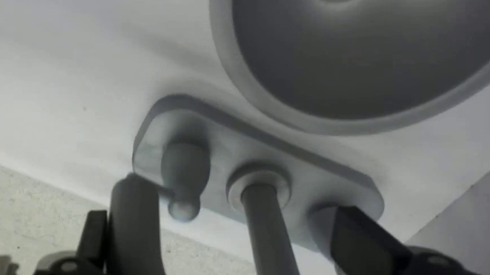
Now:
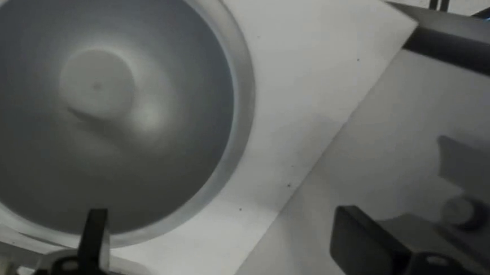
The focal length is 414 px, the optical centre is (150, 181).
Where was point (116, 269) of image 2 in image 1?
[344, 161]
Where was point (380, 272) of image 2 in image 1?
on the gripper
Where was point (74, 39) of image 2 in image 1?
out of view
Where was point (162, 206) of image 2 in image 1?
[433, 85]
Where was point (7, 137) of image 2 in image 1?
out of view
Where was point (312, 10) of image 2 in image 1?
out of view
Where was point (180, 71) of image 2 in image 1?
out of view
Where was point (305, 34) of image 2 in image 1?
out of view
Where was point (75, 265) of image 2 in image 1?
on the gripper
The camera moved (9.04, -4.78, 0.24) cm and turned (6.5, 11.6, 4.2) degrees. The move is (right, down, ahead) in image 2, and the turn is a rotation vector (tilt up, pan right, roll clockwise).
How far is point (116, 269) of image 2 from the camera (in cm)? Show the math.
In image 1: (344, 161)
Lens distortion: small
Corrected for the turn = (344, 161) rotated by (-6.5, -11.6, -4.2) degrees = (249, 198)
Shift in x = 249 - 116 = 133 px
Pixels from centre = 249 - 150 = 99 px
Depth = (focal length * move right - pixels from centre * move ahead) / shift = (414 * 9.04 - 99 * 0.24) / 133 = (3742.56 - 23.76) / 133 = 3718.8 / 133 = 28.0 cm
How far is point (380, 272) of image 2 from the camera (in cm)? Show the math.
In image 1: it moves with the camera, so can't triangulate
Depth ≈ 13.1 cm
